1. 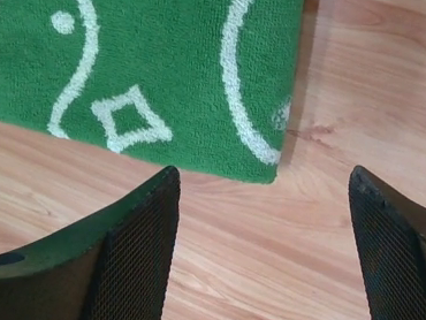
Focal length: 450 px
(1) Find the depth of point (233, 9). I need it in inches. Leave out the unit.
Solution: 7.0
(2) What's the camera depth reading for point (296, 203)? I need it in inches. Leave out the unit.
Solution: 9.4
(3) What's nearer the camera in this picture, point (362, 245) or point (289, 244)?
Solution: point (362, 245)
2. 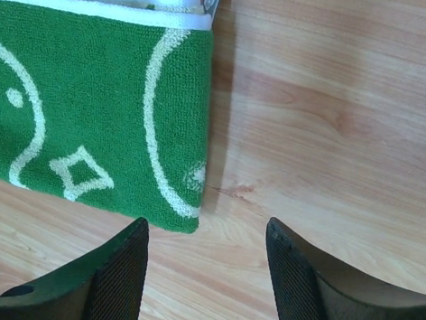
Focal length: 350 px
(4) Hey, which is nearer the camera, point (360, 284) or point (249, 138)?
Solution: point (360, 284)
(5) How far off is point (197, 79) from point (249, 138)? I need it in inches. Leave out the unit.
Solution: 1.8
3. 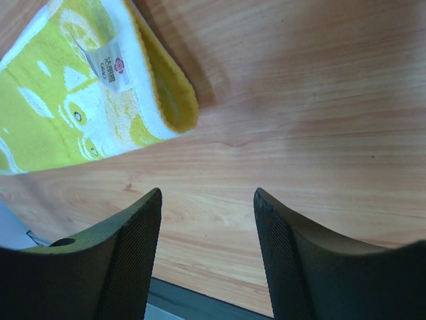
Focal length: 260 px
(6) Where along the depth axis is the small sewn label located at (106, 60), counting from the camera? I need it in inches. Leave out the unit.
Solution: 6.4
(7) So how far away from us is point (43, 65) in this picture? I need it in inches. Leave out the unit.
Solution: 8.4
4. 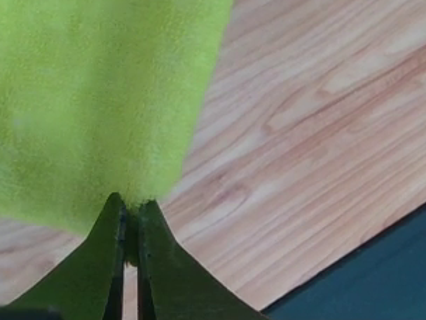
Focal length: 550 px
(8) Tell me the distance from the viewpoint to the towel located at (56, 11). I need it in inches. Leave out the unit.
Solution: 5.6
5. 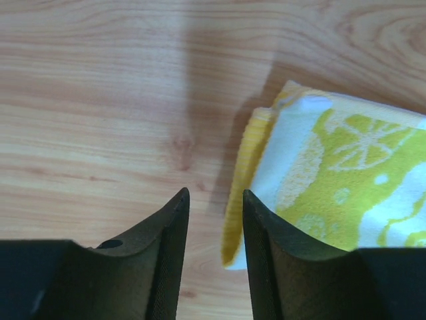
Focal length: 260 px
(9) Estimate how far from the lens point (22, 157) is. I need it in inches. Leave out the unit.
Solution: 6.8
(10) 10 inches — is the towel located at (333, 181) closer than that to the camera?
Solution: Yep.
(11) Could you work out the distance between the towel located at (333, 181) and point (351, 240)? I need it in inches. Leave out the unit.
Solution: 2.2
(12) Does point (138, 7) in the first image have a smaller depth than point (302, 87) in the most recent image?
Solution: Nope.
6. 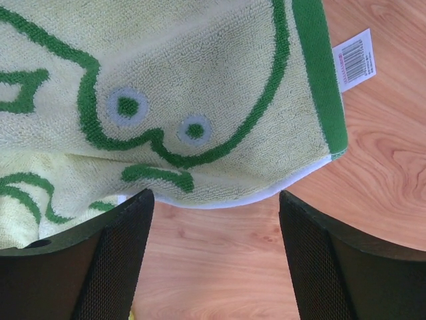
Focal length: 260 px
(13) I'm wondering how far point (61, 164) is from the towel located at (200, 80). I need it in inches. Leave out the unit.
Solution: 3.4
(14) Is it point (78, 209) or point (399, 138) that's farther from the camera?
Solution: point (399, 138)
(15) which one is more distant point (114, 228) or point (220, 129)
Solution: point (220, 129)
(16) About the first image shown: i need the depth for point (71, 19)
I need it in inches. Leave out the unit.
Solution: 8.5
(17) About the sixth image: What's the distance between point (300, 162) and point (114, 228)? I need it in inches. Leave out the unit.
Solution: 5.1
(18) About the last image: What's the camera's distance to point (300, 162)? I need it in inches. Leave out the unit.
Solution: 7.1
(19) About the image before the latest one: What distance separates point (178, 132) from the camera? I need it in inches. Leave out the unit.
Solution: 6.4
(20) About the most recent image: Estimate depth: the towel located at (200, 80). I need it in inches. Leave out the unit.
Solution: 5.5
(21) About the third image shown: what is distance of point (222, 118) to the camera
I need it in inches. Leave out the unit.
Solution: 6.5
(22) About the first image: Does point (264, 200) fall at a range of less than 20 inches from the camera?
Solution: Yep.
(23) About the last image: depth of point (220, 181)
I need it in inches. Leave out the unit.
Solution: 6.1
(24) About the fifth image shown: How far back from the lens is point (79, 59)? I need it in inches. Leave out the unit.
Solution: 5.4
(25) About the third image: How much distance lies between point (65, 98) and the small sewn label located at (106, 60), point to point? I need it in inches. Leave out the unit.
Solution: 3.6
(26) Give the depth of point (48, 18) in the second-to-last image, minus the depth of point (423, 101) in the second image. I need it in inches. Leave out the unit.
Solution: -1.4
